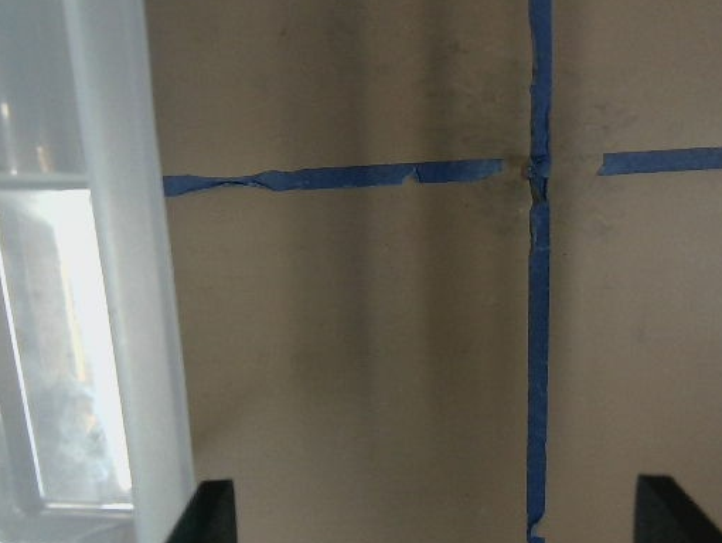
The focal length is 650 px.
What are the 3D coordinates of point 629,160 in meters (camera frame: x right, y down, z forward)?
(0.126, -0.052, 0.301)

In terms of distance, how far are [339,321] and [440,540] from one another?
0.465 ft

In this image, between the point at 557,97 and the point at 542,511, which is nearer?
the point at 557,97

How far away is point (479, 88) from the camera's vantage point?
295 millimetres

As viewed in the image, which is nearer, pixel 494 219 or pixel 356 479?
pixel 494 219

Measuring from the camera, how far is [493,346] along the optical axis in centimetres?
33.2

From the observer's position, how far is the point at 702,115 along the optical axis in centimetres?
29.2

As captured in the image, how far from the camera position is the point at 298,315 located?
334 millimetres

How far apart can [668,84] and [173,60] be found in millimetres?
226

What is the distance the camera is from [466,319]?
12.94 inches

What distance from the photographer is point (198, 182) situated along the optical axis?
1.039ft

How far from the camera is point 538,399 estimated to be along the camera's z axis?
0.340 m

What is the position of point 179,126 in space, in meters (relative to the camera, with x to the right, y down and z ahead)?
(-0.085, -0.068, 0.309)

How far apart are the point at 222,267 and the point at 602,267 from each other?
187 millimetres

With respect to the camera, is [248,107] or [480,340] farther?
[480,340]

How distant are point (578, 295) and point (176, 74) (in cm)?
22.0

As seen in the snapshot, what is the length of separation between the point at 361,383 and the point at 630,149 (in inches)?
6.92

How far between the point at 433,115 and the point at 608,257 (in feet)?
0.360

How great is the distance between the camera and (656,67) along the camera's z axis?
28.8 centimetres

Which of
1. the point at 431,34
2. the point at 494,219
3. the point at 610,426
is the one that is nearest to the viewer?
the point at 431,34

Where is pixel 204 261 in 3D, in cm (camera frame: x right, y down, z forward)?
(-7.8, -0.5, 32.9)

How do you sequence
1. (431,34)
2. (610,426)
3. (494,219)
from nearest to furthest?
(431,34)
(494,219)
(610,426)

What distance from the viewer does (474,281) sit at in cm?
32.3
